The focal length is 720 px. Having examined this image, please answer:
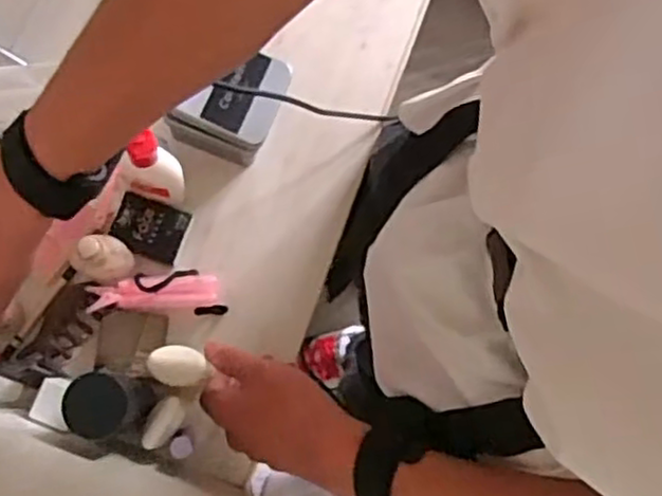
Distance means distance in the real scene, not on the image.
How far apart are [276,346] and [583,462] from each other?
1.179 feet

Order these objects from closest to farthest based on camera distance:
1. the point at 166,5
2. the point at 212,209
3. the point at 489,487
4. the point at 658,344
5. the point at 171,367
the point at 658,344
the point at 166,5
the point at 489,487
the point at 171,367
the point at 212,209

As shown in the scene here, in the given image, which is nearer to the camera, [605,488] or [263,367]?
[605,488]

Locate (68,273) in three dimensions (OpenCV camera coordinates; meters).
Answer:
(-0.226, 0.022, 0.599)

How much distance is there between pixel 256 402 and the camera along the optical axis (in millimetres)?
498

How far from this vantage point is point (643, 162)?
252 millimetres

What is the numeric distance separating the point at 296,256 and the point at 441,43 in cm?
36.7

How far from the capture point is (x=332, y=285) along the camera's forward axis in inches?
26.67

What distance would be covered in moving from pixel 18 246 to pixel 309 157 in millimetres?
311

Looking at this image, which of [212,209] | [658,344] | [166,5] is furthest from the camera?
[212,209]

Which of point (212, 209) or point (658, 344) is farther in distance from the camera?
point (212, 209)

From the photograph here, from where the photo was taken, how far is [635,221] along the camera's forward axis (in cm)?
26.1

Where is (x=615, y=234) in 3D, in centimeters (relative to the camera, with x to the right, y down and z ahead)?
(10.1, -0.5, 27.0)

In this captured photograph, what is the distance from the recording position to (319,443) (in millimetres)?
466

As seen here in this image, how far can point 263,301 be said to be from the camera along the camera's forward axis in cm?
62.6

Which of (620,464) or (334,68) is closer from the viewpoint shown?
(620,464)

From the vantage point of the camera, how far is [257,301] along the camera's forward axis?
626mm

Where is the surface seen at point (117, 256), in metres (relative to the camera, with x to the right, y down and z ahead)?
(-0.168, 0.007, 0.552)

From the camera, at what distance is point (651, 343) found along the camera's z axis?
261 millimetres

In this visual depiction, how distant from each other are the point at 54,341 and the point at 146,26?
0.345m

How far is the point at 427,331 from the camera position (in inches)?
16.92

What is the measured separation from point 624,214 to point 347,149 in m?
0.422

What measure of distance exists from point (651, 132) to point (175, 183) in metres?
0.403
